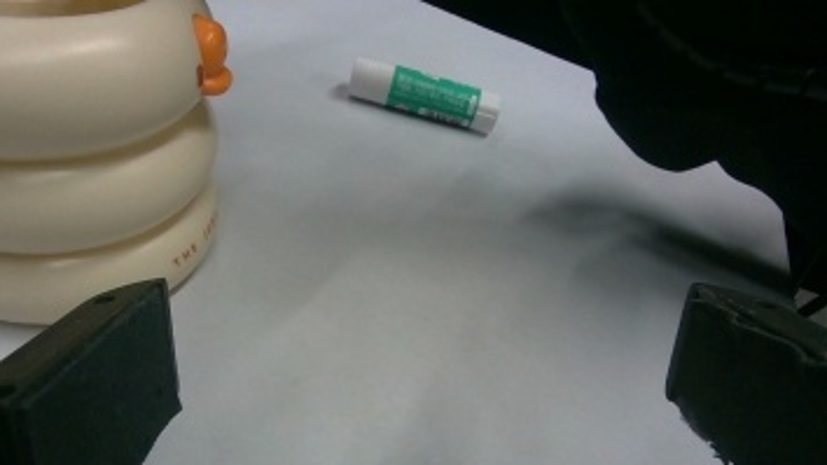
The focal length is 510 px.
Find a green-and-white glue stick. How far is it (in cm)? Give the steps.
Pixel: (428, 96)
Opposite edges: (352, 75), (498, 116)
Apparent size = √((498 − 352)² + (116 − 75)²) = 152 px
Physical size ≈ 9.6 cm
Distance = focal length × physical size / apparent size = 510 × 9.6 / 152 = 32.2 cm
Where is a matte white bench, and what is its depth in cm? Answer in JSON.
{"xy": [405, 290], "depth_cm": 22.0}
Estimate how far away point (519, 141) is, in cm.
34.1
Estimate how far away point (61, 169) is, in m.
0.130
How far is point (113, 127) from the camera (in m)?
0.127
